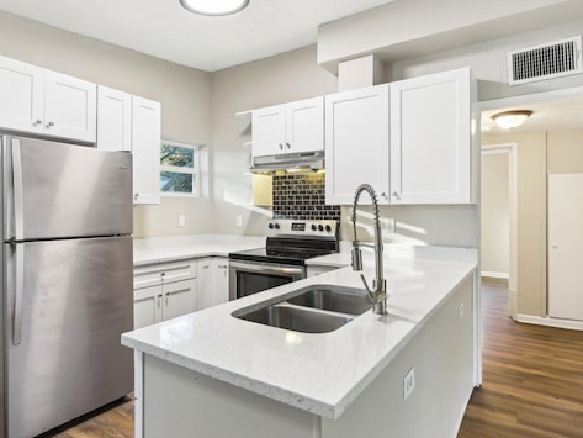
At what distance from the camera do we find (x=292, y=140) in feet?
11.2

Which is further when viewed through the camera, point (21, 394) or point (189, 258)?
point (189, 258)

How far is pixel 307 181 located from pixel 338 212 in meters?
0.42

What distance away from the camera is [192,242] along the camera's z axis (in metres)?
4.21

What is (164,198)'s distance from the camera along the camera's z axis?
3.95 meters

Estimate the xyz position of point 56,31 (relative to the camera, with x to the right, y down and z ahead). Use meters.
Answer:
(-1.90, -1.51, 3.01)

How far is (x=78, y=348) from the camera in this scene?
7.58 ft

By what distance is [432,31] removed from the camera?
9.21ft

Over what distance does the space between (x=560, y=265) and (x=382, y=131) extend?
10.8 feet

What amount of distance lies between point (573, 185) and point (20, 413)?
220 inches

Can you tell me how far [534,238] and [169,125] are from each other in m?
4.43

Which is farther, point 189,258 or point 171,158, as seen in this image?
point 171,158

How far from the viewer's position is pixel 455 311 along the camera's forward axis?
2296 millimetres

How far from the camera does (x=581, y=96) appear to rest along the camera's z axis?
8.76 feet

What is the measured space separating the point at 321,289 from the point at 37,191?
1623mm

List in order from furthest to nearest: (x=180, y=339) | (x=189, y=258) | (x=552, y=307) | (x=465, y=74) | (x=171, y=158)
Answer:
(x=552, y=307)
(x=171, y=158)
(x=189, y=258)
(x=465, y=74)
(x=180, y=339)

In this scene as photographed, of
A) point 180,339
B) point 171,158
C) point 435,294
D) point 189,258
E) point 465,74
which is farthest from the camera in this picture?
point 171,158

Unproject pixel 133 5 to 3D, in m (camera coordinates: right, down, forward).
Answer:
(-1.16, -1.56, 2.77)

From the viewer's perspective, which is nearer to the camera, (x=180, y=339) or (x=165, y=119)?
(x=180, y=339)

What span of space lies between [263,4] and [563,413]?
134 inches

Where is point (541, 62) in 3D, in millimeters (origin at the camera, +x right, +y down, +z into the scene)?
(1641, -1037, 2740)

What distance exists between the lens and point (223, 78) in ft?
14.2

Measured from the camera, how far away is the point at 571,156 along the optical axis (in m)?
4.85
